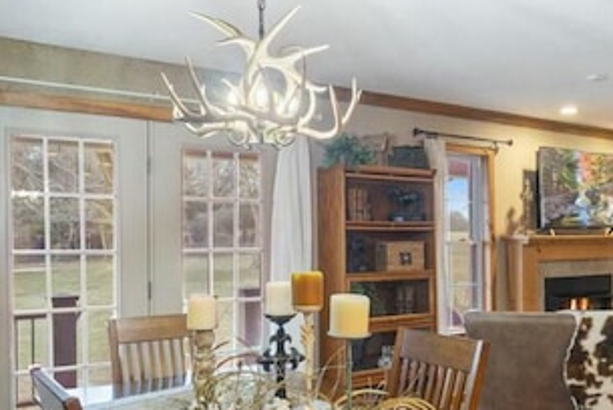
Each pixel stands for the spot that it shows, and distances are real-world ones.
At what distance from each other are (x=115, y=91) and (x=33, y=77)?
0.43 m

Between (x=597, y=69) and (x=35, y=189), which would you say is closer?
(x=35, y=189)

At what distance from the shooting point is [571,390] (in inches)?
109

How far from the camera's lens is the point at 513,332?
2.97 meters

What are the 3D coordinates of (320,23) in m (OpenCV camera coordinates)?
(0.08, -0.92, 3.44)

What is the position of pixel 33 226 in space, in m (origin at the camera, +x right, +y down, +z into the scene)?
(-1.48, 0.12, 3.62)

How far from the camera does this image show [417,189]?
16.6ft

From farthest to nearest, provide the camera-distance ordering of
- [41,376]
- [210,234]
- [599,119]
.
[599,119]
[210,234]
[41,376]

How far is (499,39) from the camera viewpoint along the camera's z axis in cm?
371

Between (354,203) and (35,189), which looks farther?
(354,203)

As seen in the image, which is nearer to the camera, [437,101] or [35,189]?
[35,189]

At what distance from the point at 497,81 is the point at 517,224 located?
1.70 meters

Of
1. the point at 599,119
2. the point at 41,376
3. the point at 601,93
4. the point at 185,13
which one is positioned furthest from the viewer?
the point at 599,119

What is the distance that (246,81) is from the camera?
2.14m

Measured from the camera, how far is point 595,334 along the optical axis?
9.05 ft

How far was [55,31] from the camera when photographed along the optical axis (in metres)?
3.52

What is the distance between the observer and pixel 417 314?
489 centimetres

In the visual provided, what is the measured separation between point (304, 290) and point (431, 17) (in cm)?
202

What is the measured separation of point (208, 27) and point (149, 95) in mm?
702

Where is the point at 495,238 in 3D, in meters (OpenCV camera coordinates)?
(1.68, 0.30, 5.74)

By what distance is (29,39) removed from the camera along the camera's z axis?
12.0 feet

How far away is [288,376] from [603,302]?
496cm

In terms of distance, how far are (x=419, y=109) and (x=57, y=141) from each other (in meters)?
2.77
